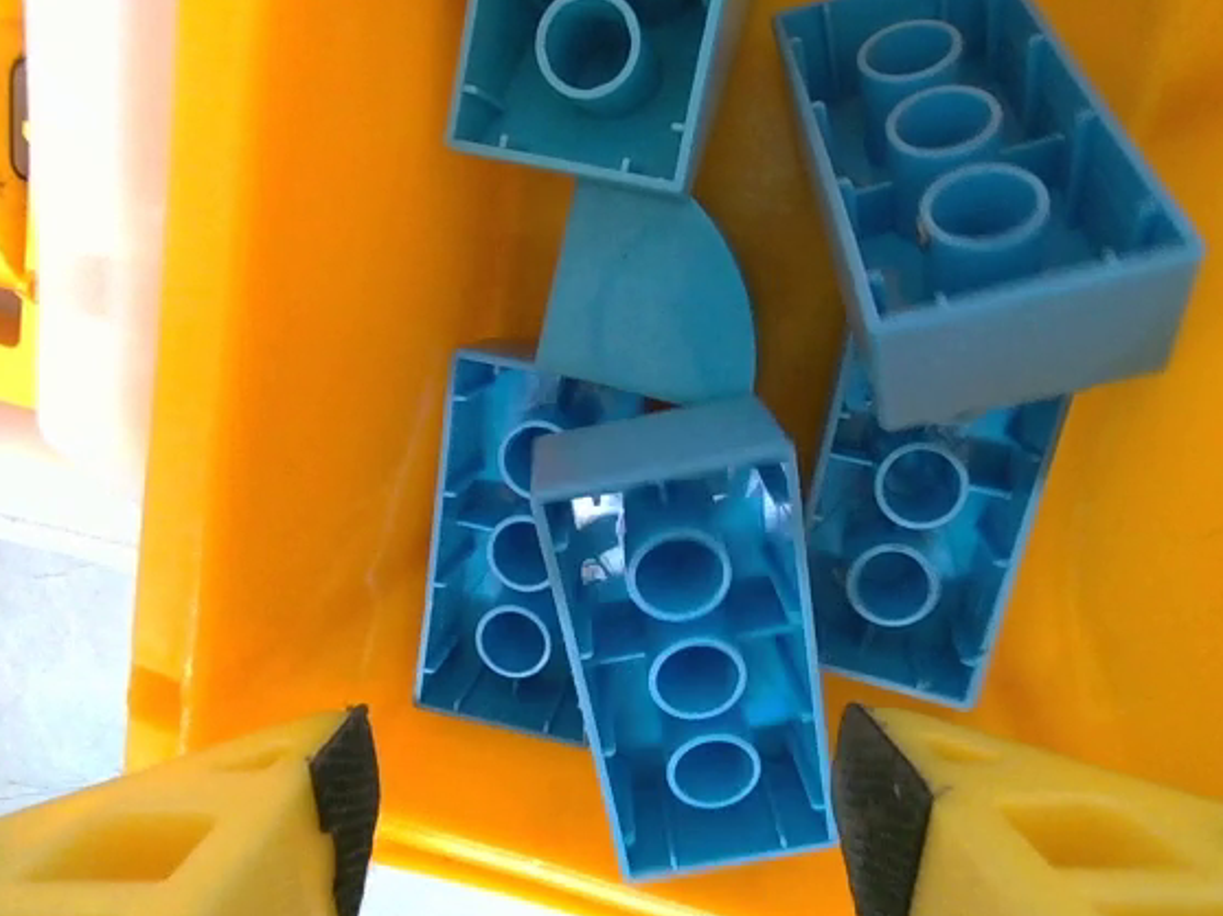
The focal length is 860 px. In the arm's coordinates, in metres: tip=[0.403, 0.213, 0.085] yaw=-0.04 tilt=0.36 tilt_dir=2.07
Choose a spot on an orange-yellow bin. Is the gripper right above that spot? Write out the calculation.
Orange-yellow bin: at (340, 250)
Spot straight below the gripper: (635, 664)
Error right in the image ≈ -0.032 m
Error up in the image ≈ 0.055 m
Image right, in the arm's axes = (cos(yaw), sin(yaw)) = (cos(-0.04), sin(-0.04)) = (0.999, -0.040)
Image up, in the arm's axes = (-sin(yaw), cos(yaw)) = (0.040, 0.999)
Move = error right × image right + error up × image up = -0.032 × (0.999, -0.040) + 0.055 × (0.040, 0.999) = (-0.030, 0.056) m
Target = tip + move = (0.403, 0.213) + (-0.030, 0.056) = (0.373, 0.269) m
Length of the move = √((-0.030)² + 0.056²) = 0.064 m
Lined up (within 0.02 m)? 0.064 ≥ 0.02, so no
